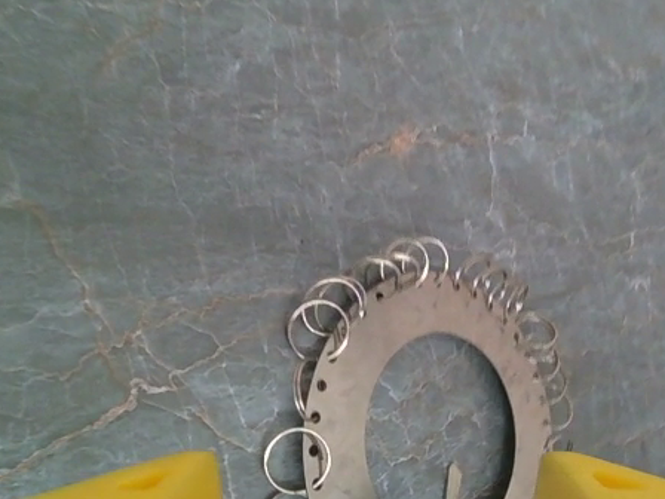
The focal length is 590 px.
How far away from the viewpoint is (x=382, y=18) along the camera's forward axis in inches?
10.64

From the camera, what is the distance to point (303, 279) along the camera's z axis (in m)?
0.22

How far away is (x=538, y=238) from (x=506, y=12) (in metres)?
0.13

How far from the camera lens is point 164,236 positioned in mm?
196

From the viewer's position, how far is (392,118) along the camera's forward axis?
26.3 cm

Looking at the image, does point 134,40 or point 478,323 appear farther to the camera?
point 478,323

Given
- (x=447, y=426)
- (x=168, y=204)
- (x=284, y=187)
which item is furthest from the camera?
(x=447, y=426)

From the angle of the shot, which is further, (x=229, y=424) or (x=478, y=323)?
(x=478, y=323)

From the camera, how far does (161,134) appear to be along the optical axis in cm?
20.1

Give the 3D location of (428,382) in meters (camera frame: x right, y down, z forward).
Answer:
(0.041, 0.057, 0.249)

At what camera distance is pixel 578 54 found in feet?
1.20

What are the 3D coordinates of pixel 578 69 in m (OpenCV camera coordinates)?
(0.156, -0.115, 0.362)

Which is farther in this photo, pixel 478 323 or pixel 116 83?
pixel 478 323

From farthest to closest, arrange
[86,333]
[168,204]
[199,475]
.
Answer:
1. [168,204]
2. [86,333]
3. [199,475]

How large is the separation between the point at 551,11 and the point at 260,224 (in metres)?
0.26

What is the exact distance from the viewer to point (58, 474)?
0.17m

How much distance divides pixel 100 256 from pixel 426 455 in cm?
15.1

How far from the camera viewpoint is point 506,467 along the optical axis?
0.27 m

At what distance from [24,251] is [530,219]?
23.8cm

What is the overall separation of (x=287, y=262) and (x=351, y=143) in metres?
0.06

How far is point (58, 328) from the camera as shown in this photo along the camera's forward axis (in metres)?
0.17

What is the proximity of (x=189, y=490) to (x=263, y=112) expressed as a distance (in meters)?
0.17

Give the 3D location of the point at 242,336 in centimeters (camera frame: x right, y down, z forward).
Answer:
(-3.1, 3.0, 20.5)
